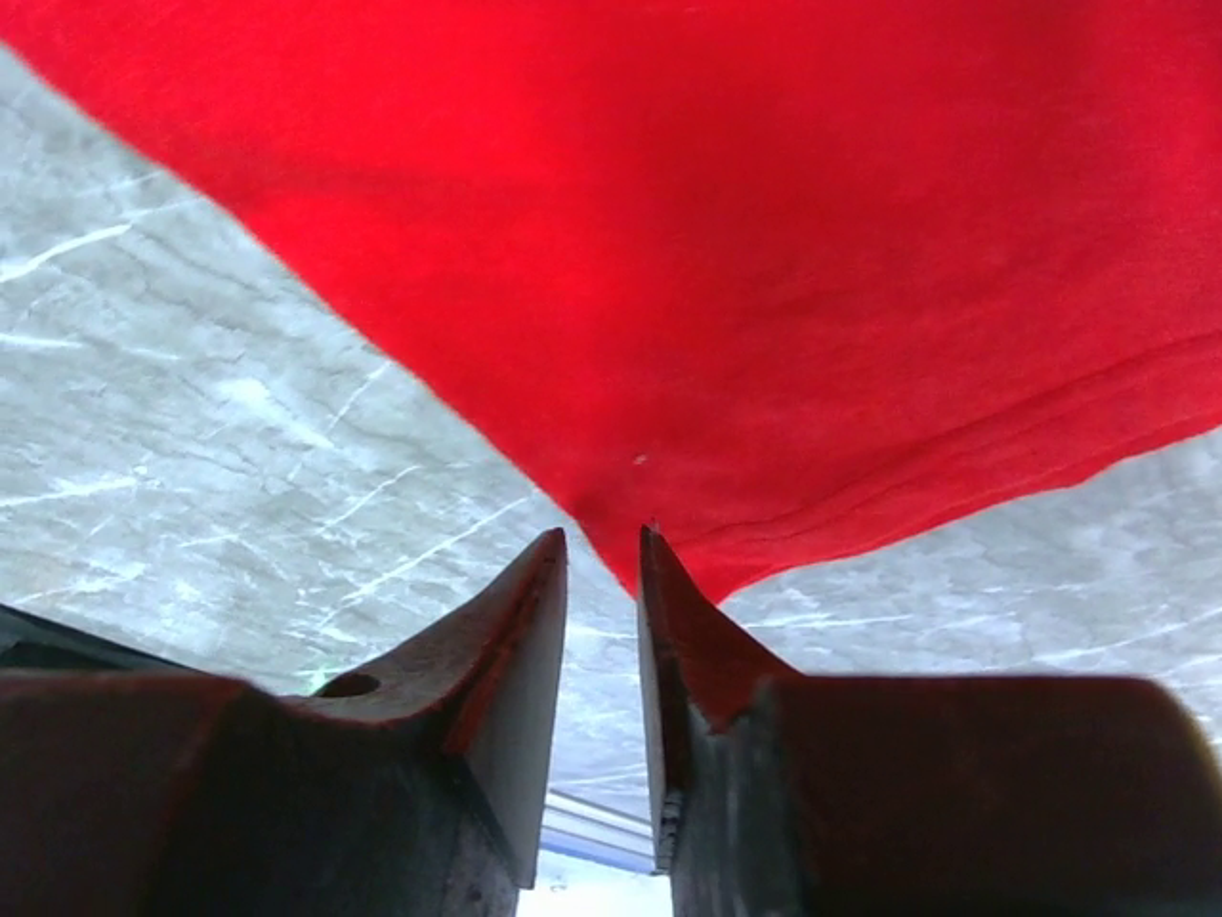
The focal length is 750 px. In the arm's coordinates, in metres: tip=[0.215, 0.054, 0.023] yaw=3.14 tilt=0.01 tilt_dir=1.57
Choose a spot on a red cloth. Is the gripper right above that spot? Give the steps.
Red cloth: at (791, 281)
Where the gripper would land: (601, 493)
Offset right in the picture: about 0.032 m
Offset up in the picture: about 0.053 m
Picture right, in the arm's axes = (cos(yaw), sin(yaw)) = (cos(3.14), sin(3.14)) = (-1.000, 0.002)
Picture up, in the arm's axes = (-sin(yaw), cos(yaw)) = (-0.002, -1.000)
Move = offset right * picture right + offset up * picture up = 0.032 * (-1.000, 0.002) + 0.053 * (-0.002, -1.000) = (-0.032, -0.053) m
New position = tip + move = (0.215, 0.054) + (-0.032, -0.053) = (0.183, 0.001) m
Length of the move = sqrt((-0.032)^2 + (-0.053)^2) = 0.062 m
Lined up (within 0.02 m)? 0.062 >= 0.02, so no
